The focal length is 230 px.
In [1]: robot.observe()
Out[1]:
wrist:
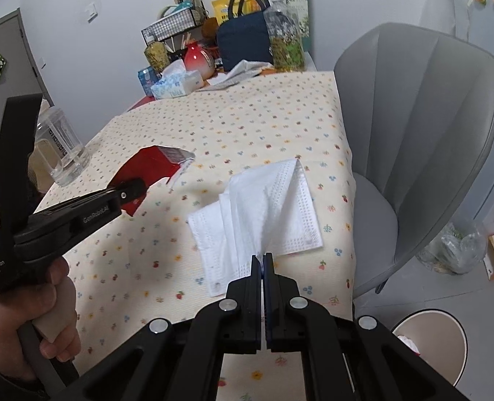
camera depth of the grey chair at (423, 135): 0.355 metres
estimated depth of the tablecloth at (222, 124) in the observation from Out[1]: 0.368 metres
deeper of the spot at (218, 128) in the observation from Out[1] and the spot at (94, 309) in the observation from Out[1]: the spot at (218, 128) in the observation from Out[1]
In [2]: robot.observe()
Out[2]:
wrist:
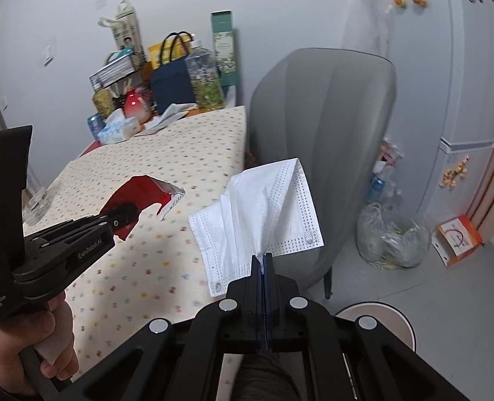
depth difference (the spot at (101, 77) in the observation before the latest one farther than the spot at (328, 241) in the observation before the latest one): 0.818 metres
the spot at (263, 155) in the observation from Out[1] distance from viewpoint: 0.277 metres
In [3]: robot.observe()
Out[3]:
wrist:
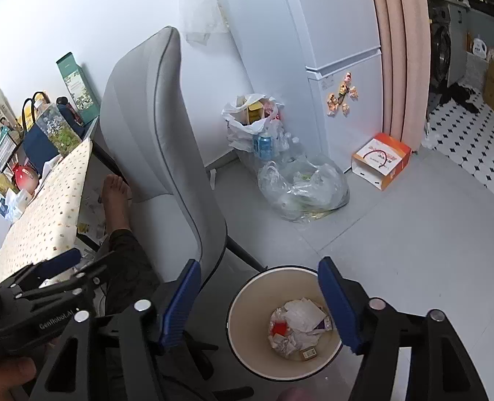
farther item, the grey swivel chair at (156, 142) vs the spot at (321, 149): the spot at (321, 149)
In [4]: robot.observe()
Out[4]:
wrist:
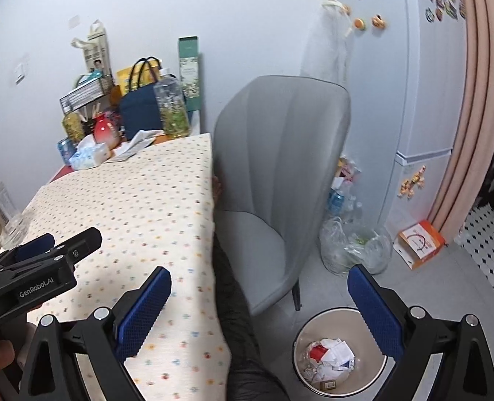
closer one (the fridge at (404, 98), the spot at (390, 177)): the fridge at (404, 98)
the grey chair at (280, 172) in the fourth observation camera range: 0.622 metres
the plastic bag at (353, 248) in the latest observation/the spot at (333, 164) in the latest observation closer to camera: the spot at (333, 164) in the latest observation
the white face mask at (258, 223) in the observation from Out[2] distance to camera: 0.140 metres
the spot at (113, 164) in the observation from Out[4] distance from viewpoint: 0.591 metres
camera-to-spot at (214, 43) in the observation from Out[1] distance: 0.769 metres
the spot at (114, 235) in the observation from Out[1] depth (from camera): 0.244 metres
